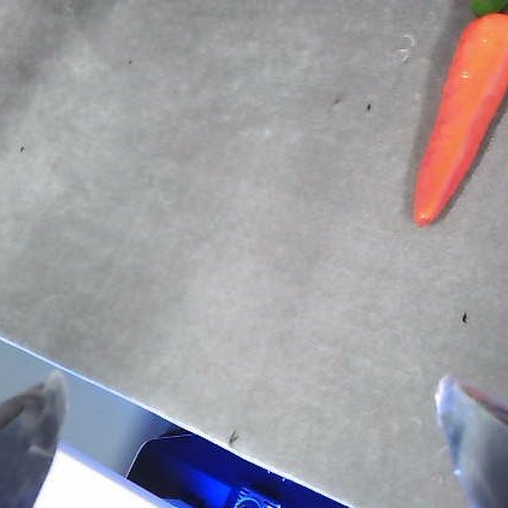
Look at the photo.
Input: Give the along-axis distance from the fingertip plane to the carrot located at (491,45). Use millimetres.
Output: Approx. 256 mm.
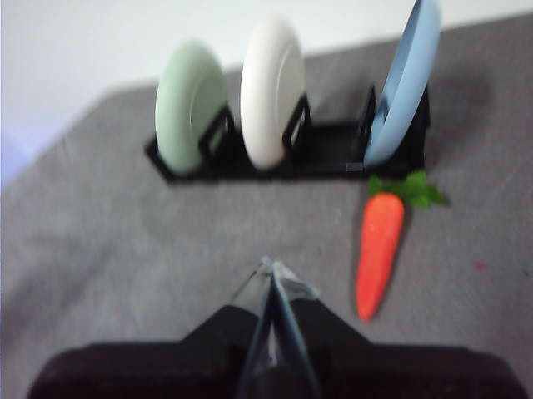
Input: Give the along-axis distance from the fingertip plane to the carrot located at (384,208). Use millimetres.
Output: Approx. 256 mm.
